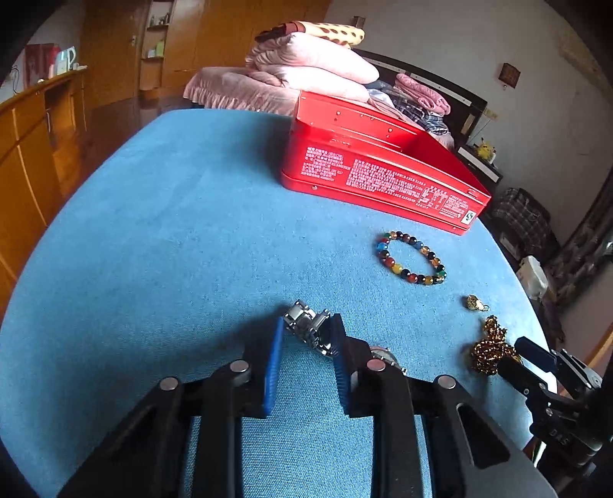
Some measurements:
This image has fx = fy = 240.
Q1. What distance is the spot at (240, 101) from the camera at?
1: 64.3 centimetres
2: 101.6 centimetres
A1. 2: 101.6 centimetres

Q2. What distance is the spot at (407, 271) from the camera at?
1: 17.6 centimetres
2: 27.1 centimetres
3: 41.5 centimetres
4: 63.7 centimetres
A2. 1: 17.6 centimetres

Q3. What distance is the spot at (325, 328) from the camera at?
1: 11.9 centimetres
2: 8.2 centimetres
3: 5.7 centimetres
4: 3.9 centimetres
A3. 1: 11.9 centimetres

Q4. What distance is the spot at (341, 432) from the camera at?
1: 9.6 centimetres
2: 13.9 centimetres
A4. 1: 9.6 centimetres

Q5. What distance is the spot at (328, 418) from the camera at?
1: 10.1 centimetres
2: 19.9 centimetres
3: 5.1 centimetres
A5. 1: 10.1 centimetres

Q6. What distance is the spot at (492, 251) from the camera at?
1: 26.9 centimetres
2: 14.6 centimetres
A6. 1: 26.9 centimetres

